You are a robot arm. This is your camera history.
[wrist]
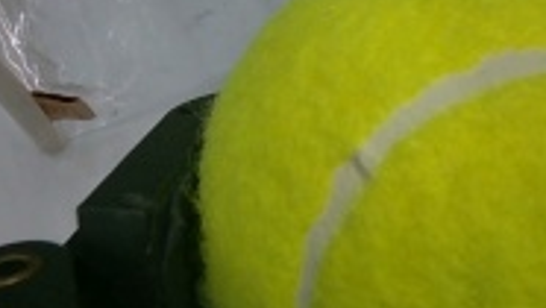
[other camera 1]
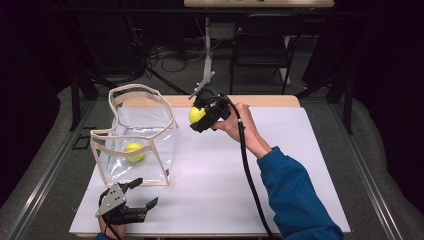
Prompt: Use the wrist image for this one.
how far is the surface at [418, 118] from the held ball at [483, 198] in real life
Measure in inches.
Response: 0.4

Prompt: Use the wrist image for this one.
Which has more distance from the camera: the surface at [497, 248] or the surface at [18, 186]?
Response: surface at [18, 186]

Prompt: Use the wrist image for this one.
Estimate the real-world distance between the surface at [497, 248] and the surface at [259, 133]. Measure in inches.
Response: 1.0

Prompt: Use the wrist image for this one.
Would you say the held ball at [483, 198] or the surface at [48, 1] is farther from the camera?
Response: surface at [48, 1]

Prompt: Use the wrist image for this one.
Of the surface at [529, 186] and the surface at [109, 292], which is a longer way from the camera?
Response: surface at [109, 292]

